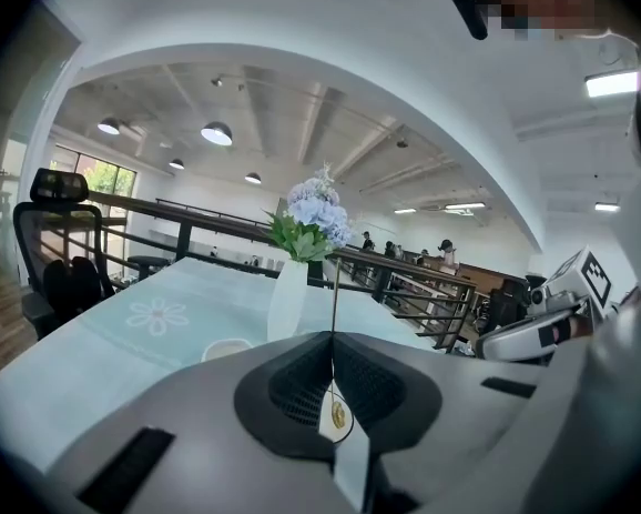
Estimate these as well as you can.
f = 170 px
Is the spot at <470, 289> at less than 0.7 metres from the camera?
no
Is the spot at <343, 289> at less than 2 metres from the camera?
yes
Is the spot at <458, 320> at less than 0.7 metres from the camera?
no
